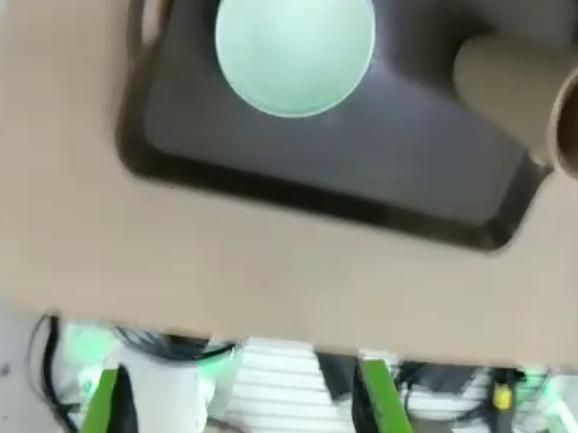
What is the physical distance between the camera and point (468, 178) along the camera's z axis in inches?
20.28

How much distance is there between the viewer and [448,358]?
24.54 inches

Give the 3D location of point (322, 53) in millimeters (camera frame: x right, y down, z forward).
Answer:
(24, -118, 385)

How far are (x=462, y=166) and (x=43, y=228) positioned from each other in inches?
15.53

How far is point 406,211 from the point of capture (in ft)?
1.687

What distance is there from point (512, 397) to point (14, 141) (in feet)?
2.727

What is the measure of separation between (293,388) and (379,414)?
0.695 metres

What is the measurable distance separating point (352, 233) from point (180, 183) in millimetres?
176

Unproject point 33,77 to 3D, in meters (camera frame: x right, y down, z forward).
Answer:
(-0.205, -0.114, 0.401)

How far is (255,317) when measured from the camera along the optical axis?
1.777 ft

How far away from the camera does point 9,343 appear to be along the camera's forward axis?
1.513 meters

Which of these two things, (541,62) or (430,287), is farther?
(430,287)

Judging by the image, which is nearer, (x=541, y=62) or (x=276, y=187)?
(x=541, y=62)

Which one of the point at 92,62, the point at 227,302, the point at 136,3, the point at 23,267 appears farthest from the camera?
the point at 227,302

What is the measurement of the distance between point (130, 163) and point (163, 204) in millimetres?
58

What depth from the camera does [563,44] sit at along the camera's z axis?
0.471 m

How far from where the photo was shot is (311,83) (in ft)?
1.291

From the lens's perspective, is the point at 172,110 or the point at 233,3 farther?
the point at 172,110

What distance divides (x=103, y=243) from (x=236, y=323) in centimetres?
15.6

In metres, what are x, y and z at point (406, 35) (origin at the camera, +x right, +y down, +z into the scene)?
(0.100, -0.154, 0.442)

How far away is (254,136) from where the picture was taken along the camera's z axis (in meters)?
0.457

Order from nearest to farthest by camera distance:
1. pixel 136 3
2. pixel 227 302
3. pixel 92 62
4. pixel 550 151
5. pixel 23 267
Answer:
pixel 550 151 → pixel 136 3 → pixel 92 62 → pixel 23 267 → pixel 227 302

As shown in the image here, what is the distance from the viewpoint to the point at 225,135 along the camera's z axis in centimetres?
45.1
